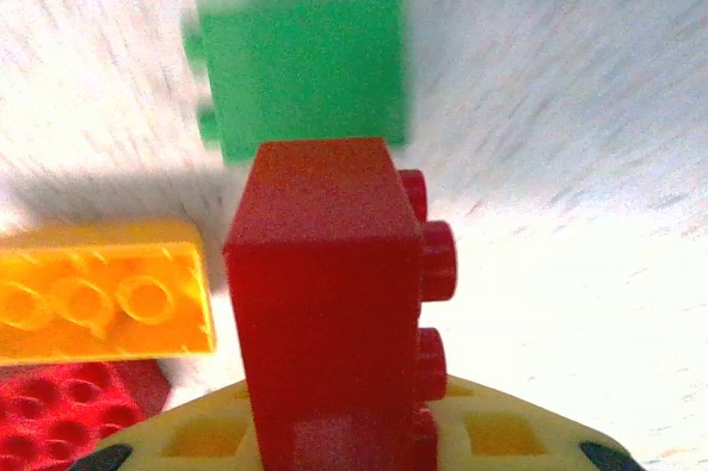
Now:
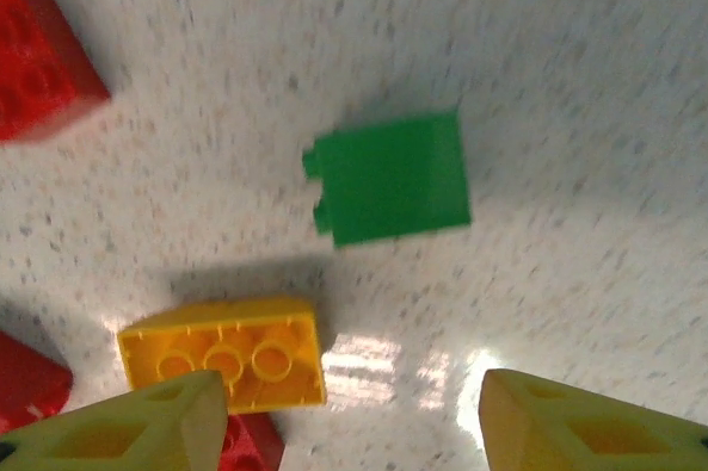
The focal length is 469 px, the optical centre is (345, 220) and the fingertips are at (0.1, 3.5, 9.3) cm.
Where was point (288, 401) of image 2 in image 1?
[168, 348]
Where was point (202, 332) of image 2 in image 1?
[55, 262]
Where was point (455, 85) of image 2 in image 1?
out of view
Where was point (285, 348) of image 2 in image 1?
[165, 285]
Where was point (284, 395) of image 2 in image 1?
[164, 340]
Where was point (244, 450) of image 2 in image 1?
[113, 399]
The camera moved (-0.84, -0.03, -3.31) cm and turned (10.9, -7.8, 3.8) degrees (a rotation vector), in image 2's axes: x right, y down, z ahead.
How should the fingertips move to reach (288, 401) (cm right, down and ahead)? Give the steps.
In image 1: (168, 348)
Lens distortion: small
Without the rotation = (168, 348) rotated by (-10.9, 7.8, -3.8) degrees = (240, 453)
Parallax in y = 453 - 401 = 52 px
Pixels from centre = 453 - 220 = 233 px
Depth = (focal length · move down - pixels from centre · move ahead) / parallax = (469 · (-0.03) - 233 · (-3.31)) / 52 = (-14.07 - (-771.23)) / 52 = 757.16 / 52 = 14.6 cm
Right of the camera = (x - centre x) · depth / focal length = (288 - 345) · 14.6 / 469 = -1.8 cm
Down from the camera = (y - centre y) · depth / focal length = (401 - 220) · 14.6 / 469 = 5.6 cm
From the fingertips = (right, down, depth) - fingertips = (-1.8, 5.6, 14.6) - (0.1, 3.5, 9.3) = (-1.9, 2.1, 5.3) cm
Between the fingers? no
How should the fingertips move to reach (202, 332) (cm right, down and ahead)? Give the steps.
In image 1: (55, 262)
Lens distortion: small
Without the rotation = (55, 262) rotated by (-10.9, 7.8, -3.8) degrees = (134, 365)
Parallax in x = 134 - 202 = -68 px
Pixels from centre = 134 - 345 = -211 px
Depth = (focal length · move right - pixels from centre · move ahead) / parallax = (469 · (-0.84) - (-211) · (-3.31)) / (-68) = (-393.96 - 698.41) / (-68) = -1092.37 / (-68) = 16.1 cm
Right of the camera = (x - centre x) · depth / focal length = (202 - 345) · 16.1 / 469 = -4.9 cm
Down from the camera = (y - centre y) · depth / focal length = (332 - 220) · 16.1 / 469 = 3.8 cm
From the fingertips = (right, down, depth) - fingertips = (-4.9, 3.8, 16.1) - (0.1, 3.5, 9.3) = (-5.0, 0.3, 6.8) cm
Between the fingers? no
